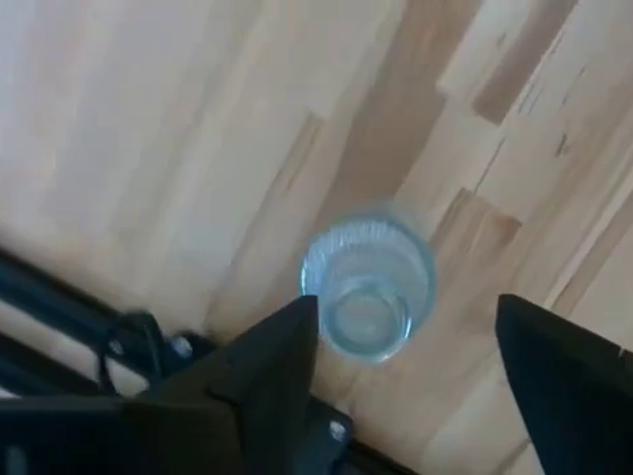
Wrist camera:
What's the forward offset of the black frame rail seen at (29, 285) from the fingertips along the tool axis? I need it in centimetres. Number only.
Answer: 13.6
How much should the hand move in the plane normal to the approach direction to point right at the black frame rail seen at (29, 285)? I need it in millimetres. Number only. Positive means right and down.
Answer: -222, 58
